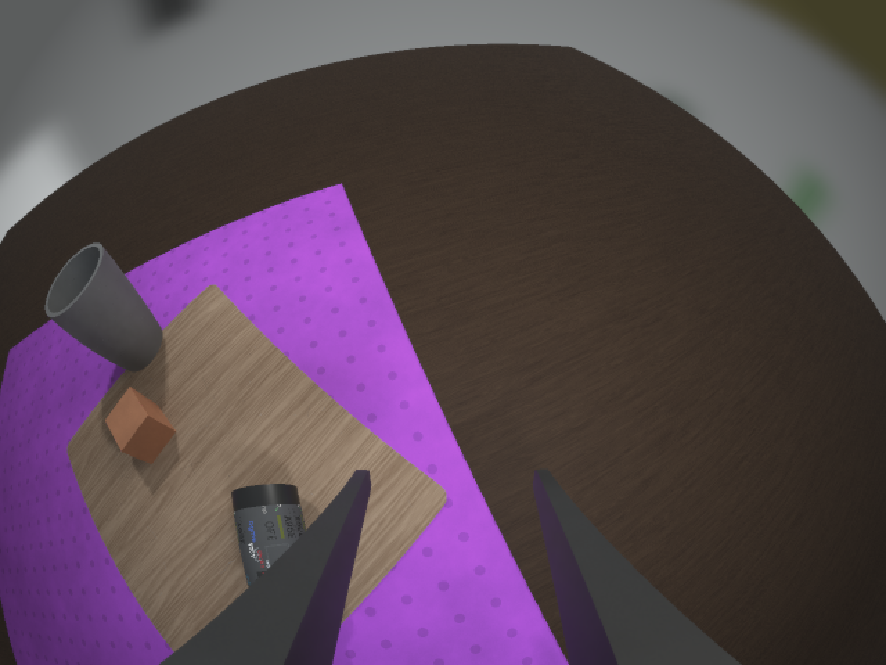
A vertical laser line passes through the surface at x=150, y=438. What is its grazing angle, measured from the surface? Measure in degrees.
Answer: ~0°
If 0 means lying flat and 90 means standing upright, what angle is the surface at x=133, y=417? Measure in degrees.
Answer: ~0°
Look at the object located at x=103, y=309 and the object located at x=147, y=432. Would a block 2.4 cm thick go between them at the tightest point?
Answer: yes
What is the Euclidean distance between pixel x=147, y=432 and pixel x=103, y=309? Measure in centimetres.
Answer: ~12.0 cm
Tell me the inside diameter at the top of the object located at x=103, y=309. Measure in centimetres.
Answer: ~7.9 cm
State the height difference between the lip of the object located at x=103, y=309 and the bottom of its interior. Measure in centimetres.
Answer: ~12.4 cm
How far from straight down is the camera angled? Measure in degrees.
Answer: ~31°
